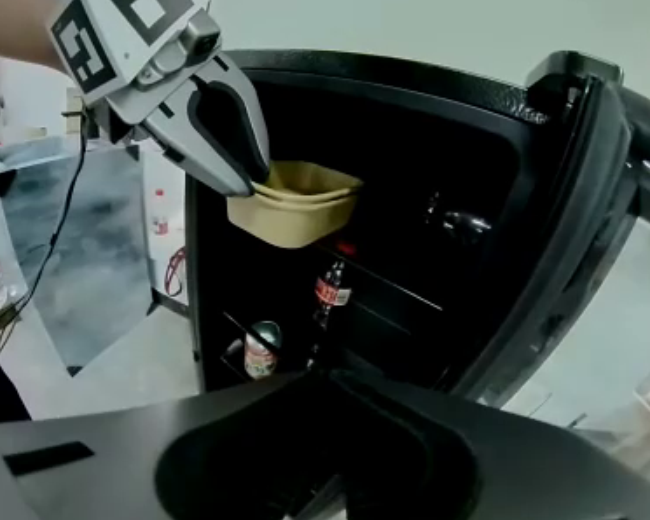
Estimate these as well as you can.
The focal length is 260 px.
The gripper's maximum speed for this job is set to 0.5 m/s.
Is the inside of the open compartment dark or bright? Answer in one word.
Dark
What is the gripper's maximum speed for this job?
0.5 m/s
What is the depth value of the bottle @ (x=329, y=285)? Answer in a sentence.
The camera sees the bottle @ (x=329, y=285) at a depth of 41 centimetres.
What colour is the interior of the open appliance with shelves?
The interior is black.
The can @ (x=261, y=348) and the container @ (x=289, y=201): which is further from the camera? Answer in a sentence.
Seen from the camera, of the can @ (x=261, y=348) and the container @ (x=289, y=201) the further one is the can.
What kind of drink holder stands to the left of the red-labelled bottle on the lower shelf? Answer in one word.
Can
